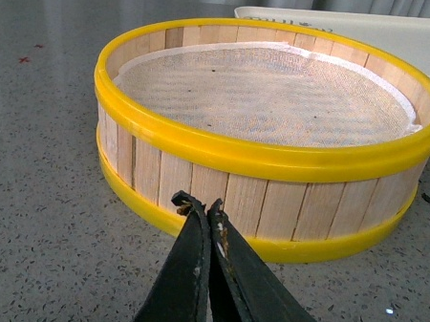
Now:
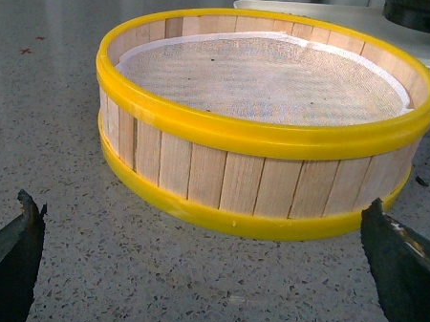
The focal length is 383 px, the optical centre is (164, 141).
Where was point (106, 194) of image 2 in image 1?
[104, 212]
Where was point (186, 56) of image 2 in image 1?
[187, 67]
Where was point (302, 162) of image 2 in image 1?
[307, 185]
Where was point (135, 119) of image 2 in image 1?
[133, 137]
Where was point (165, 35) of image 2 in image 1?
[165, 46]
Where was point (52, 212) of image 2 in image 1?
[48, 232]
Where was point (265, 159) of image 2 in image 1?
[268, 181]
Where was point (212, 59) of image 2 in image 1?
[213, 70]
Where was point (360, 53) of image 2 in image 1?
[364, 64]
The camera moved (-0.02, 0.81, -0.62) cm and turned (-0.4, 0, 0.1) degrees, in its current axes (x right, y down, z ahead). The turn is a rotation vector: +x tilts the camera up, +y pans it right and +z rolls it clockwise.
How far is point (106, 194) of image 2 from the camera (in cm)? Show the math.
Same point in image 1: (104, 212)
Lens distortion: small
Without the rotation = (104, 212) rotated by (0.4, 0, -0.1) degrees = (104, 209)
Disparity in y = 209 - 194 = 15 px
Pixels from centre = 209 - 141 = 68 px
Depth = (focal length * move down - pixels from centre * move ahead) / disparity = (383 * 0.81 - 68 * (-0.62)) / 15 = (310.23 - (-42.16)) / 15 = 352.39 / 15 = 23.5 cm
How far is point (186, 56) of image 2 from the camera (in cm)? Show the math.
Same point in image 1: (187, 67)
Lens distortion: small
Without the rotation = (187, 67) rotated by (0.4, 0, -0.1) degrees = (187, 64)
Disparity in y = 64 - 56 = 8 px, too small to triangulate
Estimated depth: about 34.2 cm
